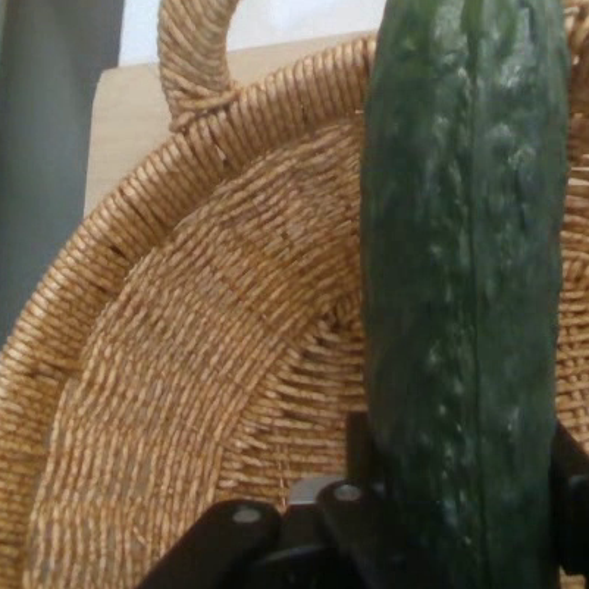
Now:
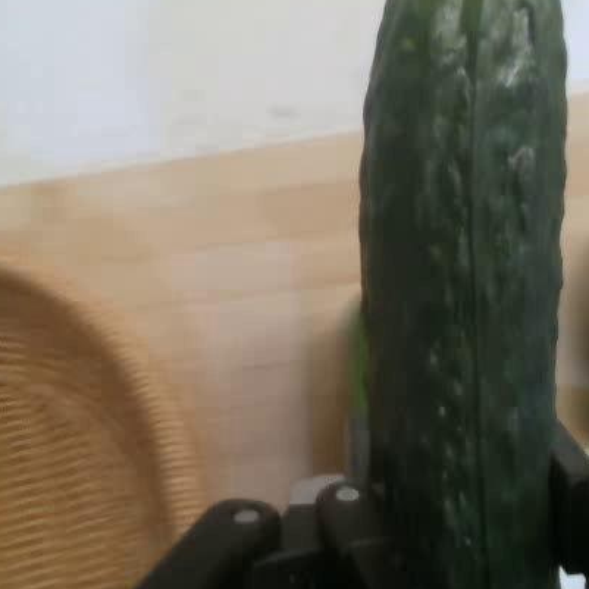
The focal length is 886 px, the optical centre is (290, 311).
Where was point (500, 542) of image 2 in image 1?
moved
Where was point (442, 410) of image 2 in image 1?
moved
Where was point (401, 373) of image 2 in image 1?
moved
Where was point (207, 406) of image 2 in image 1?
out of view
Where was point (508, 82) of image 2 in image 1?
moved
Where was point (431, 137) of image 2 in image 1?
moved
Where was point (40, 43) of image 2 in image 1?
out of view
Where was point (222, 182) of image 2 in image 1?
out of view
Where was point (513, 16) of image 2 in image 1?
moved
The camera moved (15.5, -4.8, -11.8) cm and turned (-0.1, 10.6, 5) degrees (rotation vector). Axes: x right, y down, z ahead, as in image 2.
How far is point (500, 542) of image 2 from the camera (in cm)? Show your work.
Same point in image 1: it moved, so can't triangulate
Depth by eye ≈ 14.2 cm
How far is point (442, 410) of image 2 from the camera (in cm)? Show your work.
Same point in image 1: it moved, so can't triangulate
Depth by eye ≈ 14.1 cm
